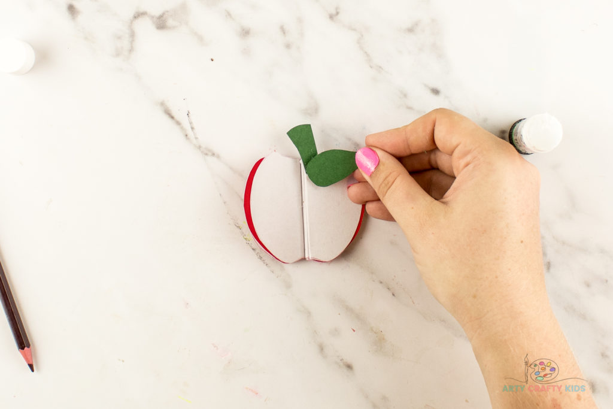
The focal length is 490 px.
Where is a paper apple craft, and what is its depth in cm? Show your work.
Location: (302, 202)
Endpoints: (302, 258), (303, 126)
Size in the image = sqrt((303 - 302)^2 + (258 - 126)^2) = 132 px
Real size ≈ 9.3 cm
Depth = focal length * real size / size in the image = 490 * 9.3 / 132 = 34.5 cm
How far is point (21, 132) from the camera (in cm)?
35.8
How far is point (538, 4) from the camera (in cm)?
35.9
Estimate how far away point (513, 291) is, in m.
0.286
